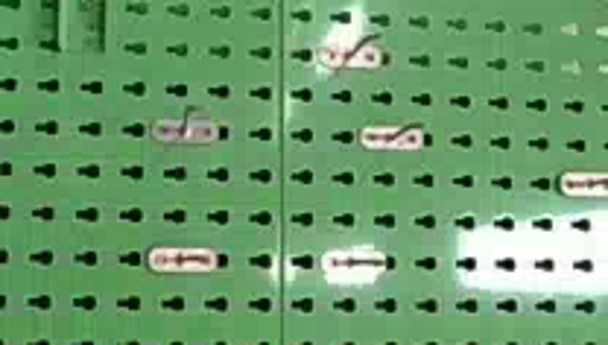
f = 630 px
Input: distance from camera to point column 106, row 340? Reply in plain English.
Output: Roughly 0.744 meters.
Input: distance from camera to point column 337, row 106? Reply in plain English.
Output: Roughly 0.865 meters.
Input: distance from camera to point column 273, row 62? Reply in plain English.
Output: Roughly 0.853 meters.
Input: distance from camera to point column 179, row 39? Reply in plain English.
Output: Roughly 0.827 meters.
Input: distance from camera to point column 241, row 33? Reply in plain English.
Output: Roughly 0.848 meters.
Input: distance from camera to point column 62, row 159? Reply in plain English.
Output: Roughly 0.765 meters.
